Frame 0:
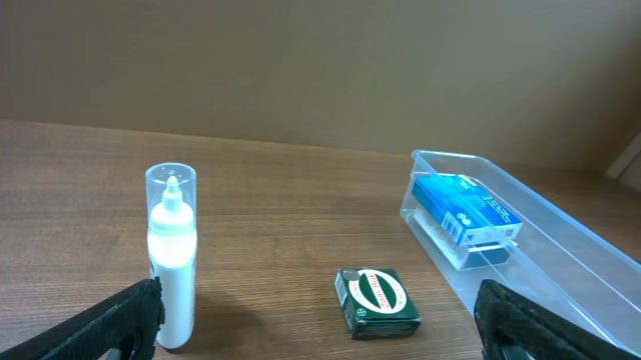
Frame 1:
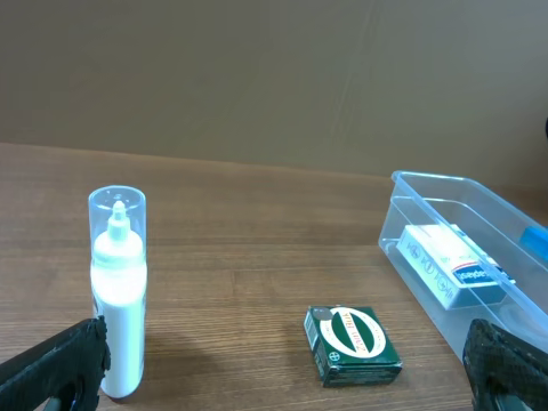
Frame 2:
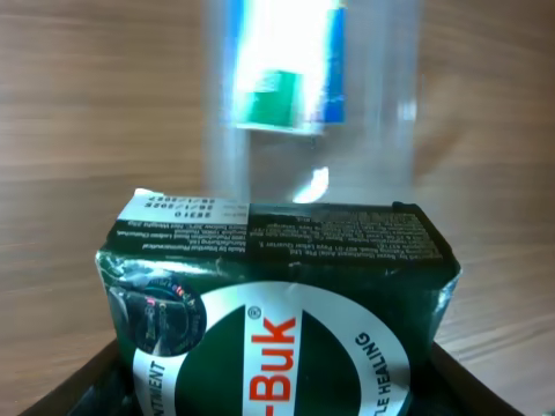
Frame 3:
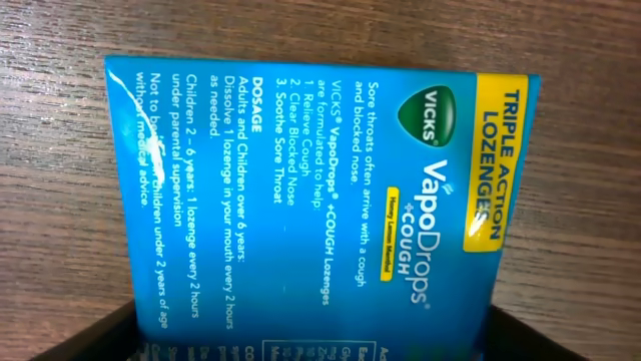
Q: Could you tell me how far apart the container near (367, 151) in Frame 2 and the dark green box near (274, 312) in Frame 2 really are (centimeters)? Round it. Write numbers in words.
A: thirty-three centimetres
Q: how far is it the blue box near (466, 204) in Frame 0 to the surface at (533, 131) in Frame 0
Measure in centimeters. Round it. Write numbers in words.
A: fifty-one centimetres
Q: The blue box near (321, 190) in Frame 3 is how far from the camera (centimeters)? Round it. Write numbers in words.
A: six centimetres
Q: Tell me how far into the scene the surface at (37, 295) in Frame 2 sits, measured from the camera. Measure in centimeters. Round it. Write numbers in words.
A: twenty-seven centimetres
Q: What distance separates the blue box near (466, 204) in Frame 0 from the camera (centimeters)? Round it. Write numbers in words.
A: thirty-eight centimetres
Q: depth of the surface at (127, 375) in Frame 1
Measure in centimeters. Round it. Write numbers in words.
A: twenty-four centimetres
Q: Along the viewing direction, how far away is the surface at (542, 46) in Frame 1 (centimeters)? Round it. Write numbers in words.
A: sixty-one centimetres
